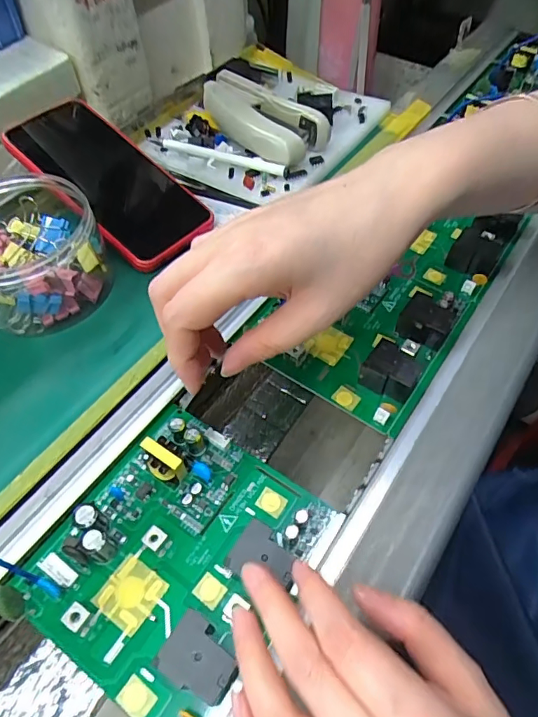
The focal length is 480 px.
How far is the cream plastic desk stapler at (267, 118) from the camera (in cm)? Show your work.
Endpoints: (203, 92), (325, 148)
Actual size ≈ 11.5 cm
Size in the image = sqrt((325 - 203)^2 + (148 - 92)^2) = 134 px
Depth = focal length * actual size / size in the image = 480 * 11.5 / 134 = 41.2 cm
